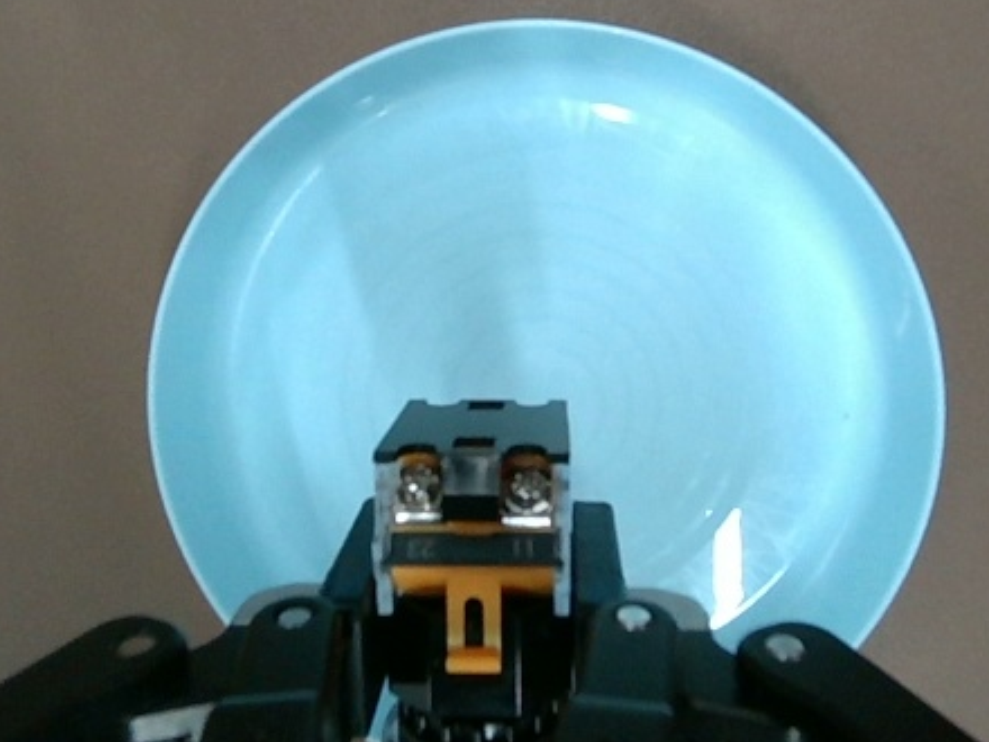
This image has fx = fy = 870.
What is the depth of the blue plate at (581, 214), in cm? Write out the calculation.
Physical size: about 18.0 cm
Edge pixels: (159, 306), (936, 348)
Size in pixels = sqrt((936 - 159)^2 + (348 - 306)^2) = 778 px
Depth = focal length * physical size / size in pixels = 870 * 18.0 / 778 = 20.1 cm
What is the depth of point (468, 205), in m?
0.213
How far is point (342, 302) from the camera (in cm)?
21.8
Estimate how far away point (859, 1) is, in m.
0.206
